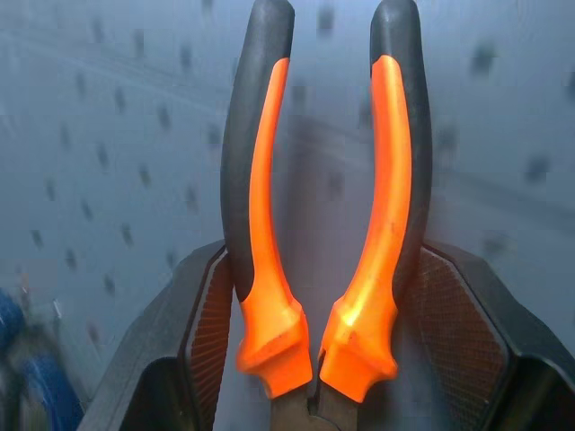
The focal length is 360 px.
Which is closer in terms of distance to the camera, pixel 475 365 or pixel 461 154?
pixel 475 365

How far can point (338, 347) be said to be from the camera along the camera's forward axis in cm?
8.1

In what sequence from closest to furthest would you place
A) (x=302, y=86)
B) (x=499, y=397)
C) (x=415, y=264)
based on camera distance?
(x=499, y=397) < (x=415, y=264) < (x=302, y=86)

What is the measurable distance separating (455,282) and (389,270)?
0.045 feet

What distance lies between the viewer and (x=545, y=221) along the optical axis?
86 mm

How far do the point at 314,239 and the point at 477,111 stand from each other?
56mm

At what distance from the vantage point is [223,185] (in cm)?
8.4

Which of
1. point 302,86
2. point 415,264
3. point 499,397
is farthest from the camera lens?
point 302,86

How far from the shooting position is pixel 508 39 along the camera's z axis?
3.48 inches

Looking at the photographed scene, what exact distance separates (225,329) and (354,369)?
32 millimetres

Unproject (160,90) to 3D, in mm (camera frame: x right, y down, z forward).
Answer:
(-44, -45, 127)

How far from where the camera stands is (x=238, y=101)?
0.08 m

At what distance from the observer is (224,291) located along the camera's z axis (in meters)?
0.08

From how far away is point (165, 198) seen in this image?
12.6cm

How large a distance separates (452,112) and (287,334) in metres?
0.07

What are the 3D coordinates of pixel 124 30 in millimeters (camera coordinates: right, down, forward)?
(-61, -71, 133)

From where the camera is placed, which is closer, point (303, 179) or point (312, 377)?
point (312, 377)

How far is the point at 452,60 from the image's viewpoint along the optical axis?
0.09m

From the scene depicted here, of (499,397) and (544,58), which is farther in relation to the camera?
(544,58)

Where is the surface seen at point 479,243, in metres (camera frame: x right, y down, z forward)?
(0.051, 0.007, 0.092)

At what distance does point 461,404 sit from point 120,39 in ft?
0.52

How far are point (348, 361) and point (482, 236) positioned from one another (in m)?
0.05

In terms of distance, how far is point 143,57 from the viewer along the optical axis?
0.13 metres
